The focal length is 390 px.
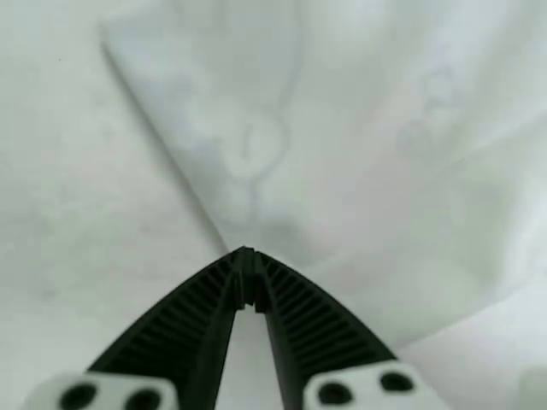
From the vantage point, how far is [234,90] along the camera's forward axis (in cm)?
16.3

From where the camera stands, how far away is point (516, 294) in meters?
0.18

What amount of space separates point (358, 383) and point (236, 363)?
11.8 cm

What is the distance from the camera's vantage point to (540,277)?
0.575ft

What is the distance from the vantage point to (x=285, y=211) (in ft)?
0.56

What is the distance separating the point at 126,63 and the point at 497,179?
0.17 m

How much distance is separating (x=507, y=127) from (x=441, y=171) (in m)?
0.03

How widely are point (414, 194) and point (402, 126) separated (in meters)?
0.03

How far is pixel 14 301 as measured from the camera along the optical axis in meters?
0.17

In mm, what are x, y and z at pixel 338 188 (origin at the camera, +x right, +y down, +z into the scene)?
(29, -8, 169)

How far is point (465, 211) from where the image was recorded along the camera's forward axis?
0.17m

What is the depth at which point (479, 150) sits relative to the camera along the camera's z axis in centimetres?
16.7

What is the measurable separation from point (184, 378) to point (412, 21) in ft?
0.51

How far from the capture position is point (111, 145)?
0.541 feet

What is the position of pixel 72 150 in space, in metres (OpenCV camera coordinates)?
(-0.086, -0.023, 0.165)

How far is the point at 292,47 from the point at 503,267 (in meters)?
0.14

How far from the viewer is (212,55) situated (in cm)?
16.1

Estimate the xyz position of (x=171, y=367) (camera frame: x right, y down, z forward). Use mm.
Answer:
(-22, 34, 82)
